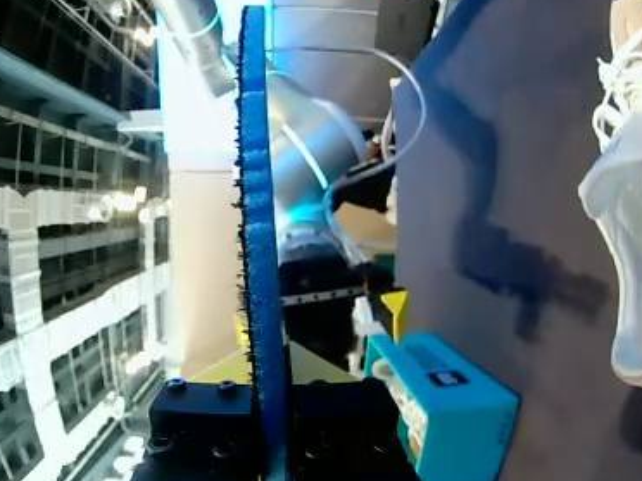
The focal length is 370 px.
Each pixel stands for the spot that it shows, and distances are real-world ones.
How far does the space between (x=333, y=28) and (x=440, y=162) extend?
5.807 ft

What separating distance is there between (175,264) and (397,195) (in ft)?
6.33

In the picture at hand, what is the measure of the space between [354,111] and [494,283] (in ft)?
6.23

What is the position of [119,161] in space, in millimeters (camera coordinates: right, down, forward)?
(-4050, -1564, 6464)

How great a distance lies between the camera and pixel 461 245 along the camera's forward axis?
2.091 feet

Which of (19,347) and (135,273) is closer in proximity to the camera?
(19,347)

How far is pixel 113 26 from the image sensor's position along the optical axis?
5308 millimetres

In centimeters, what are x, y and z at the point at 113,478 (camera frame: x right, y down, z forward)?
(-340.8, 433.7, 463.2)

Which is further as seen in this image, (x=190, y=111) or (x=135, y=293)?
(x=135, y=293)

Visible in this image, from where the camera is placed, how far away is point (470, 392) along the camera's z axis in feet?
1.46

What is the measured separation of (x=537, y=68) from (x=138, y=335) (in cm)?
777.0

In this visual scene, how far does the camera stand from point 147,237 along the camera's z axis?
22.422 feet

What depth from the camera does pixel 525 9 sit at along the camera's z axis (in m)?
0.36

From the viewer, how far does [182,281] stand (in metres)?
2.51

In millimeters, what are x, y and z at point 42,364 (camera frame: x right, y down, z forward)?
(-3722, 1848, 3734)

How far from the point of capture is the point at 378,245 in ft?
7.94

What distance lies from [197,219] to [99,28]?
18.687 ft

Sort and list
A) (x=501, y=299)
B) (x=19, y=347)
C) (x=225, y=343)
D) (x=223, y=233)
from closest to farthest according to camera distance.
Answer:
(x=501, y=299), (x=223, y=233), (x=225, y=343), (x=19, y=347)

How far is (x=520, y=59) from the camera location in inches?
15.98

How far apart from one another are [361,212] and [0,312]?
489.9cm

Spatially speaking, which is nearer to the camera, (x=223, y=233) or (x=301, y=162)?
(x=301, y=162)

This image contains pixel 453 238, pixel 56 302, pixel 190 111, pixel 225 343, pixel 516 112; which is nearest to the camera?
pixel 516 112

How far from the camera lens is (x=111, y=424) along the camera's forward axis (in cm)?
546.4
